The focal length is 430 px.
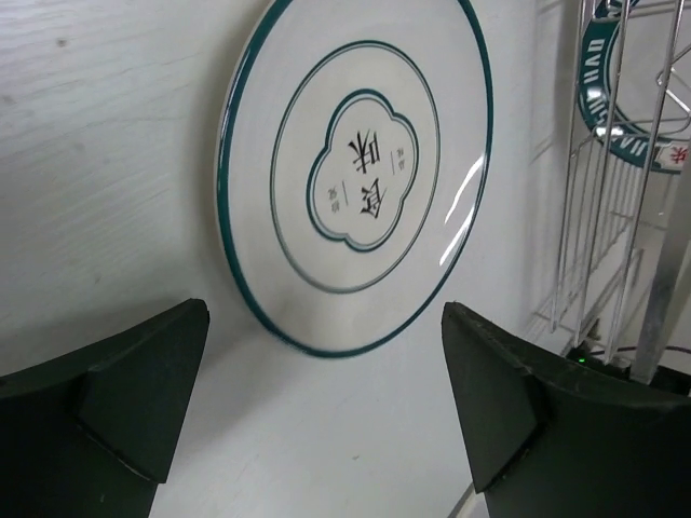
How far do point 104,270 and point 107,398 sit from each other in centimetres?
5.8

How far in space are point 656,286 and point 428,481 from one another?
0.833 ft

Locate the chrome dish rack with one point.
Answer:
[605,216]

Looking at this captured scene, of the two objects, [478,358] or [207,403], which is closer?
[478,358]

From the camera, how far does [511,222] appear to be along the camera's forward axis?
1.153 ft

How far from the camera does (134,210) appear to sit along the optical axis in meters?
0.136

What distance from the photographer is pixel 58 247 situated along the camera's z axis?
0.123 meters

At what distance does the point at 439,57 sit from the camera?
219 millimetres

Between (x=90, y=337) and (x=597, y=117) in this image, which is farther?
(x=597, y=117)

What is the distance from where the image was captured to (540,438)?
0.076 meters

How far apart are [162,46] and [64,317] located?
0.290 feet

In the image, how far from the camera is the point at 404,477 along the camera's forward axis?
0.349 m

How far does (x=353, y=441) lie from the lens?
0.274m

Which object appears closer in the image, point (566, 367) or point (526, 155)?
point (566, 367)

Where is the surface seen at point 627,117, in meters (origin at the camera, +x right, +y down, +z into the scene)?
(0.233, -0.117, 0.337)

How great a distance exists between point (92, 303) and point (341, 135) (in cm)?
11.8

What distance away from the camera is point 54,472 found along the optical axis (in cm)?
7.3

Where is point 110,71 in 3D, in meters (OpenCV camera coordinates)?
(-0.065, -0.055, 0.120)
